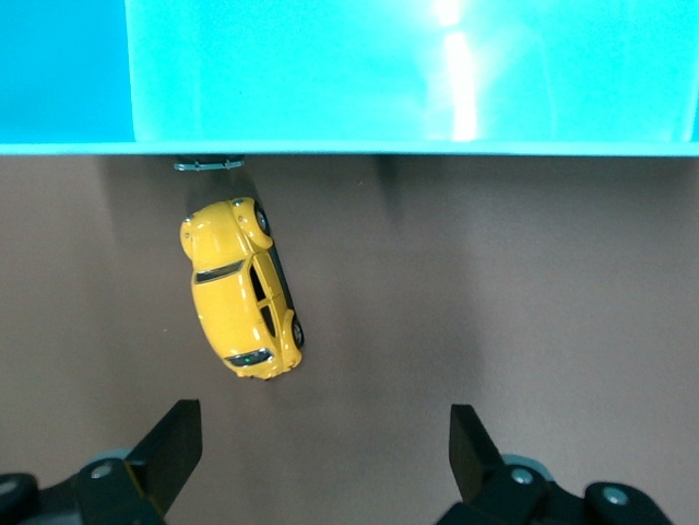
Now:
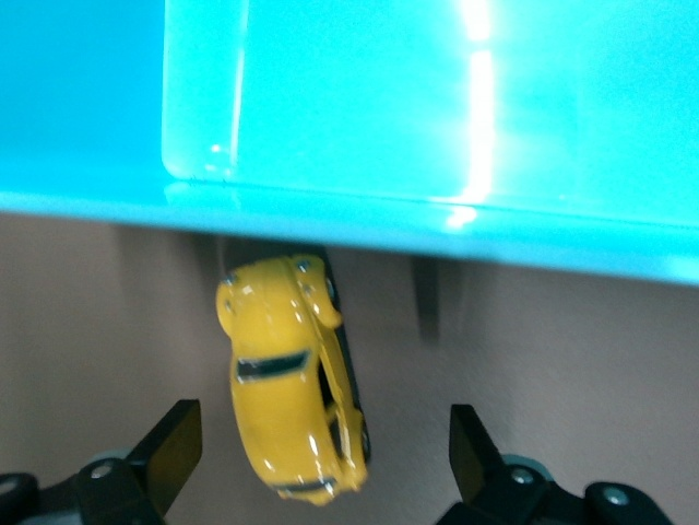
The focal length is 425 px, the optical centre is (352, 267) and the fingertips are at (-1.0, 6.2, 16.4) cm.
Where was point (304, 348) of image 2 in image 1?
[240, 258]
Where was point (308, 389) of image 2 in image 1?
[243, 285]
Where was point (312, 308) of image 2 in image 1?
[247, 233]
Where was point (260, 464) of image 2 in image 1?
[215, 342]
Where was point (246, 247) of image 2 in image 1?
[202, 198]
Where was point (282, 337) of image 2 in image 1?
[225, 252]
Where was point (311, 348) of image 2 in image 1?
[245, 258]
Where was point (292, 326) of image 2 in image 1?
[231, 245]
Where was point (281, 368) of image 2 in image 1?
[224, 272]
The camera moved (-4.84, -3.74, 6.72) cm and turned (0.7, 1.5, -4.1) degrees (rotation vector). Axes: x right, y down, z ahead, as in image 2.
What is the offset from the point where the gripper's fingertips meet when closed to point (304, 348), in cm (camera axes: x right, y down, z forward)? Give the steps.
Same point in image 1: (240, 258)
Lens distortion: small
Without the rotation = (240, 258) rotated by (-0.7, -1.5, 4.1) degrees = (229, 255)
Parallax in y = 255 - 348 = -93 px
Pixels from centre = 255 - 267 = -12 px
Depth = (focal length * move down - pixels from centre * move ahead) / parallax = (425 * (-3.74) - (-12) * 6.72) / (-93) = (-1589.5 - (-80.64)) / (-93) = -1508.86 / (-93) = 16.2 cm
Right of the camera = (x - centre x) * depth / focal length = (304 - 352) * 16.2 / 425 = -1.8 cm
Down from the camera = (y - centre y) * depth / focal length = (348 - 267) * 16.2 / 425 = 3.1 cm
From the fingertips = (right, down, depth) - fingertips = (-1.8, 3.1, 16.2) - (-1.0, 6.2, 16.4) = (-0.8, -3.1, -0.2) cm
If I closed now, would that point be between the fingertips? no
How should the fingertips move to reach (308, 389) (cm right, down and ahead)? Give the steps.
Same point in image 1: (243, 285)
Lens distortion: small
Without the rotation = (243, 285) rotated by (-0.7, -1.5, 4.1) degrees = (230, 282)
Parallax in y = 282 - 389 = -107 px
Pixels from centre = 282 - 267 = 15 px
Depth = (focal length * move down - pixels from centre * move ahead) / parallax = (425 * (-3.74) - 15 * 6.72) / (-107) = (-1589.5 - 100.8) / (-107) = -1690.3 / (-107) = 15.8 cm
Right of the camera = (x - centre x) * depth / focal length = (308 - 352) * 15.8 / 425 = -1.6 cm
Down from the camera = (y - centre y) * depth / focal length = (389 - 267) * 15.8 / 425 = 4.5 cm
From the fingertips = (right, down, depth) - fingertips = (-1.6, 4.5, 15.8) - (-1.0, 6.2, 16.4) = (-0.6, -1.7, -0.6) cm
If I closed now, would that point be between the fingertips? maybe
